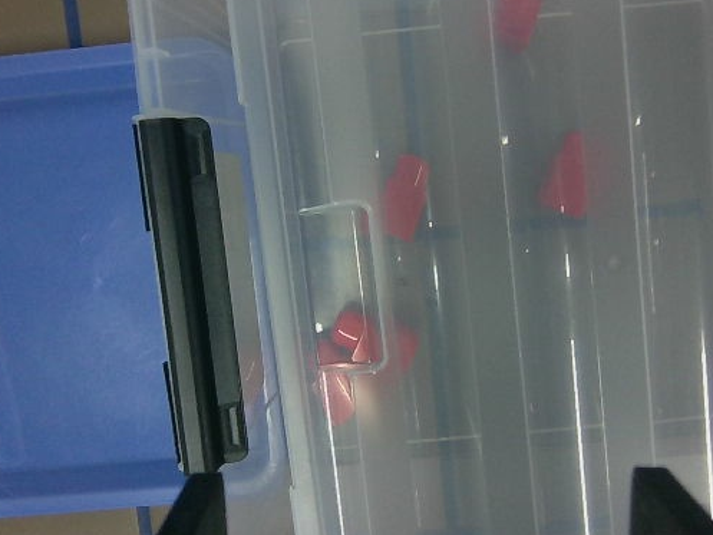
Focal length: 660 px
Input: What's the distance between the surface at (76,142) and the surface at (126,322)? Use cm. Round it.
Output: 14 cm
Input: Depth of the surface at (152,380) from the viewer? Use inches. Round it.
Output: 20 in
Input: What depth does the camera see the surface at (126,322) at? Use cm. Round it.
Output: 51 cm
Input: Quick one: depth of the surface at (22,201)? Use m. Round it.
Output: 0.50 m
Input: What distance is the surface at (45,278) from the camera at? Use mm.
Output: 506 mm
